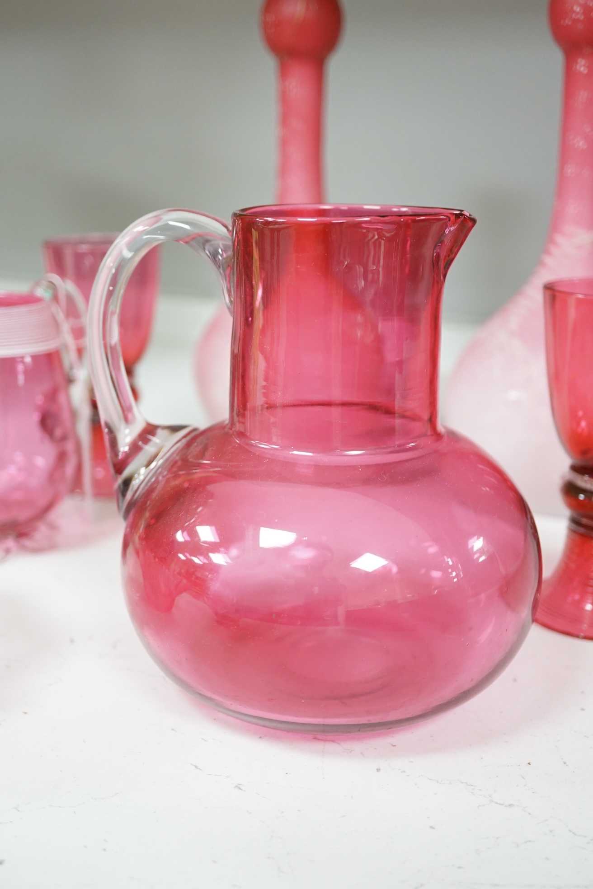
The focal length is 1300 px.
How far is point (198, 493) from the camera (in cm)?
40.5
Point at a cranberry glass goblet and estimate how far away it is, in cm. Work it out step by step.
Pixel: (132, 319)
Opposite edges: (100, 234), (112, 495)
Size in pixels = √((112 − 100)² + (495 − 234)²) = 261 px
Physical size ≈ 12.3 cm
Depth = focal length × physical size / size in pixels = 1300 × 12.3 / 261 = 61.3 cm
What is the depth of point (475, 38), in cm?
67.9
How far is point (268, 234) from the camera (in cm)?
39.7
